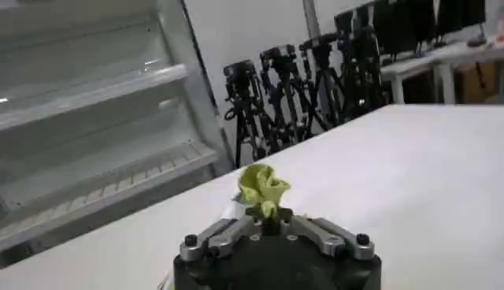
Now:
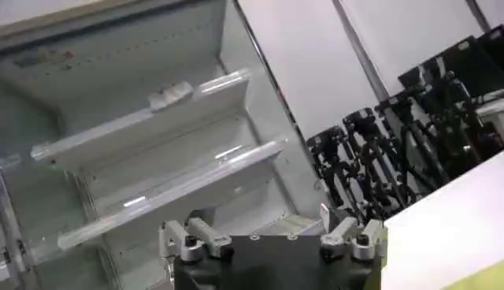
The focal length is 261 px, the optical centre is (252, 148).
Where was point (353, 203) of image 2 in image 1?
[253, 138]
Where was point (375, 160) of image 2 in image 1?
[283, 99]
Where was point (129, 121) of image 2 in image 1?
out of view
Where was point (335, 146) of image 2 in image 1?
[247, 80]
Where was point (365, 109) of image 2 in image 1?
[286, 47]
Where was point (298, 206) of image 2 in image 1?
[205, 134]
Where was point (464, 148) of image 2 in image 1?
[359, 102]
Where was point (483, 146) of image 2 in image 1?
[376, 102]
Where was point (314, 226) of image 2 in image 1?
[211, 155]
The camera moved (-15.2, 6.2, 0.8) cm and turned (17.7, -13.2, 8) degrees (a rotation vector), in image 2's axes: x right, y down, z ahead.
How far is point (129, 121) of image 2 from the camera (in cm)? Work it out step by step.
In image 1: out of view, so can't triangulate
Depth ≈ 97.6 cm
